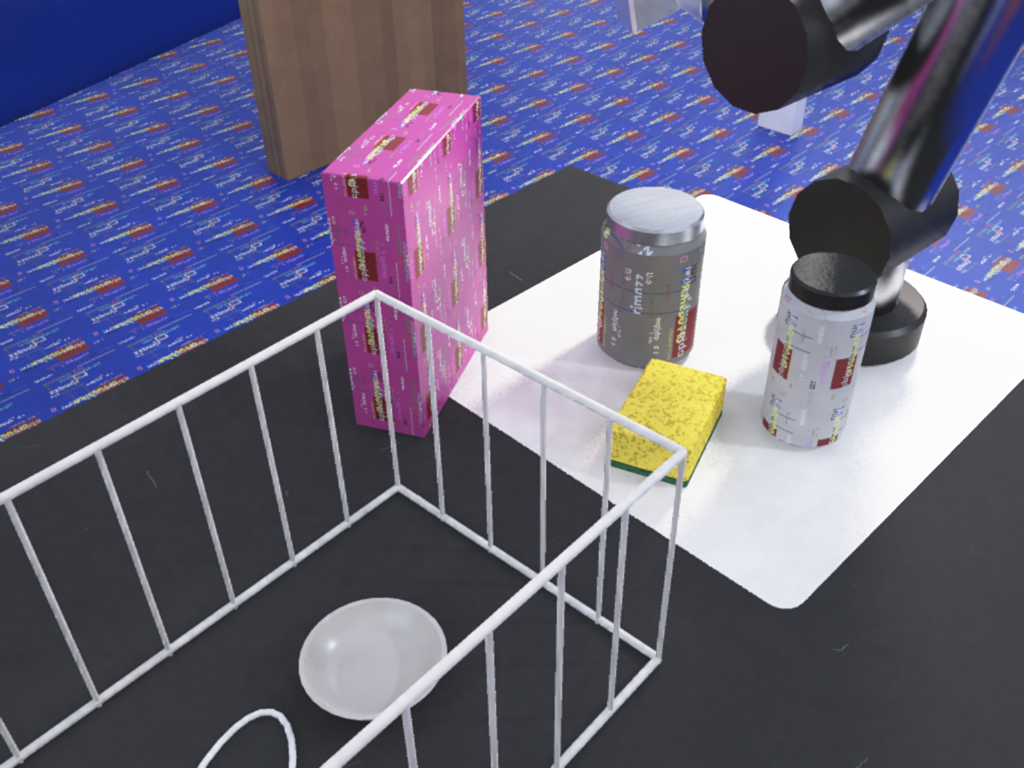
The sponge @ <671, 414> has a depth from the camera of 738mm.
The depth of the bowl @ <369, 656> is 610mm.
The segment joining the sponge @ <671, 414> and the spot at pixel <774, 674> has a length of 210mm.
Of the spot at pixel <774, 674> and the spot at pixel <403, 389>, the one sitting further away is the spot at pixel <403, 389>.
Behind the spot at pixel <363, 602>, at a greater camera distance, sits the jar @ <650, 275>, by 162mm.
